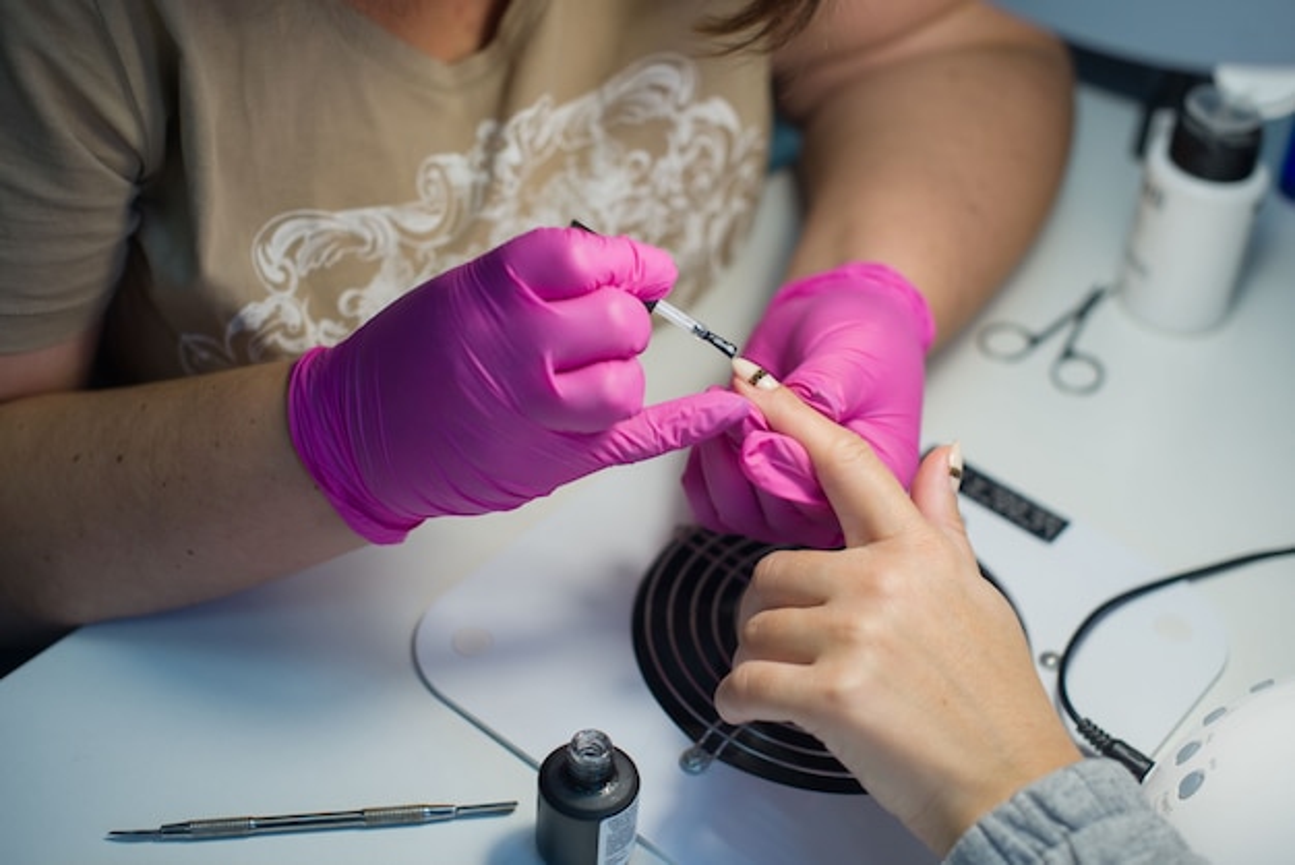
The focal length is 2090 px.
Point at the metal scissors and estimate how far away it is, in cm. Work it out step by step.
Position in the image: (1070, 356)
Endpoints: (977, 336), (1101, 363)
Span in the image = √((1101 - 977)² + (363 - 336)²) = 127 px
Actual span ≈ 4.9 cm
Depth = focal length × actual span / span in the image = 2090 × 4.9 / 127 = 80.6 cm
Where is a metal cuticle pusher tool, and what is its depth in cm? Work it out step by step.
Position in the image: (311, 822)
Endpoints: (108, 834), (514, 806)
Span in the image = √((514 - 108)² + (834 - 806)²) = 407 px
Actual span ≈ 11.9 cm
Depth = focal length × actual span / span in the image = 2090 × 11.9 / 407 = 61.1 cm
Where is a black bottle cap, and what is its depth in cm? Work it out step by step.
Position in the image: (1217, 137)
Endpoints: (1184, 102), (1248, 176)
Span in the image = √((1248 - 1184)² + (176 - 102)²) = 98 px
Actual span ≈ 3.7 cm
Depth = focal length × actual span / span in the image = 2090 × 3.7 / 98 = 78.9 cm
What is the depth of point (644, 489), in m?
0.732
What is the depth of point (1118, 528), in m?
0.736
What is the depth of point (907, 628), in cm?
60.2
